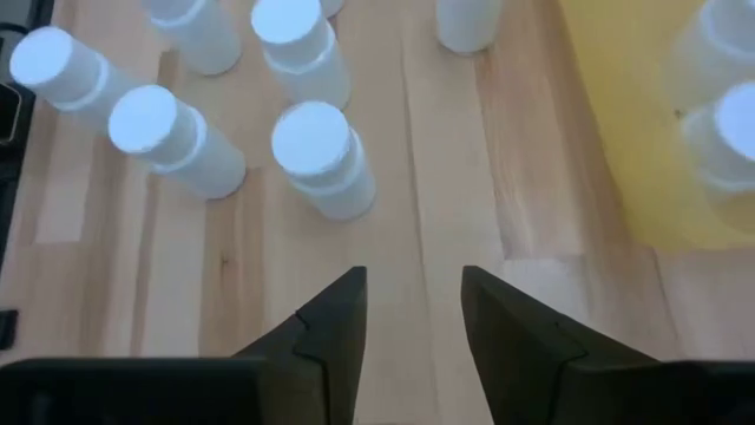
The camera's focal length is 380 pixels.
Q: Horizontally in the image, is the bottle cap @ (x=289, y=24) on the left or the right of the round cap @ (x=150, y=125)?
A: right
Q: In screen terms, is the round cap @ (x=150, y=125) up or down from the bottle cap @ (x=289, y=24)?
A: down
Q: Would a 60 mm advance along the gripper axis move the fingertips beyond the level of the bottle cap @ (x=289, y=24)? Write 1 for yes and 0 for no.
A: 0
